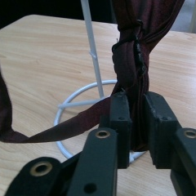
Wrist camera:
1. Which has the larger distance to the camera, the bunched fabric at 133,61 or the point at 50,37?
the point at 50,37
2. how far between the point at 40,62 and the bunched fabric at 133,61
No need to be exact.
around 28 centimetres
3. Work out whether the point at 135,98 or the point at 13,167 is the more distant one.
the point at 13,167
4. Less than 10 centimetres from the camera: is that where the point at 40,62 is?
no
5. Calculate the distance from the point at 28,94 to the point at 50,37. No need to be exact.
around 18 centimetres
